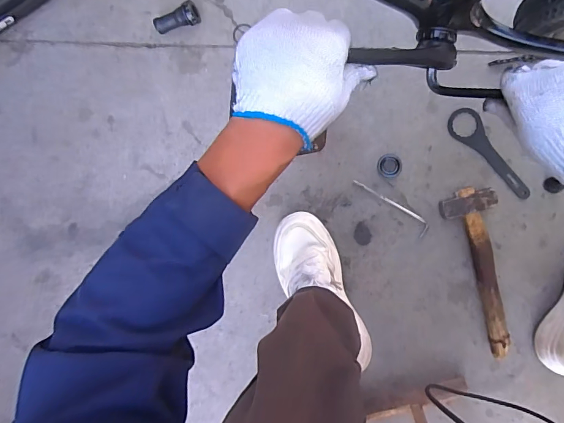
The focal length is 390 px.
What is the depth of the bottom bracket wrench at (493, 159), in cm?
71.2
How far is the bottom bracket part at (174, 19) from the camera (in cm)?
71.3
